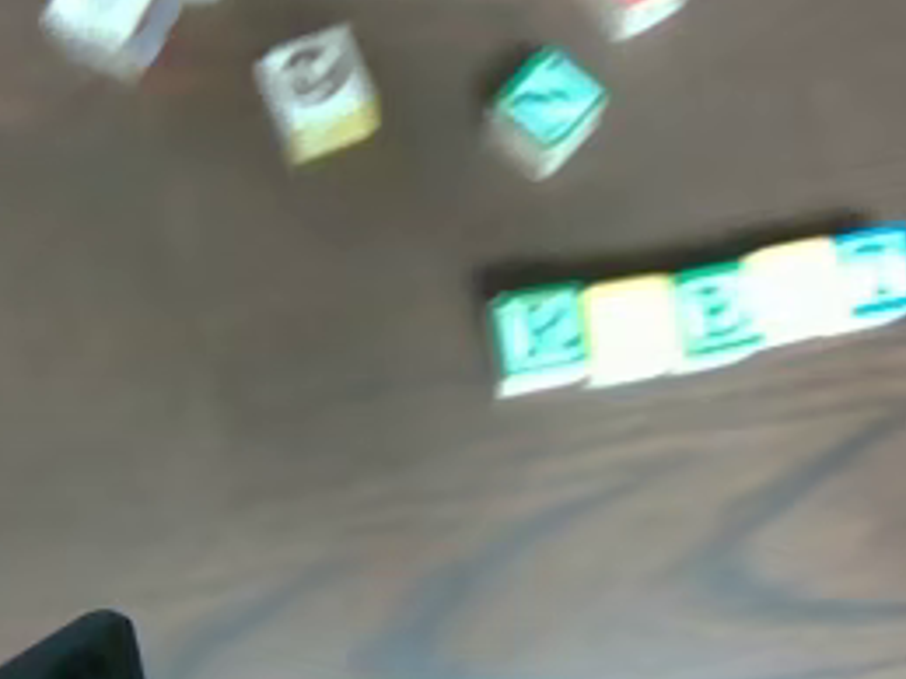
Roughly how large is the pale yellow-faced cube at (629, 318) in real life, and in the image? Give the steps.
Actual size: about 3.3 cm
Edges: (625, 281), (636, 379)
Size in the image = sqrt((636 - 625)^2 + (379 - 281)^2) = 99 px
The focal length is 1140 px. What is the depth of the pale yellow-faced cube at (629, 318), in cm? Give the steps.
Distance = focal length * actual size / size in the image = 1140 * 3.3 / 99 = 38.0 cm
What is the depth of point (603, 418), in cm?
40.8
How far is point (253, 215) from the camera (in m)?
0.411
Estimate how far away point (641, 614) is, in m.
0.392
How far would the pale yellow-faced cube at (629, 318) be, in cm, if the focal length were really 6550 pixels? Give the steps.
Distance = focal length * actual size / size in the image = 6550 * 3.3 / 99 = 218.3 cm
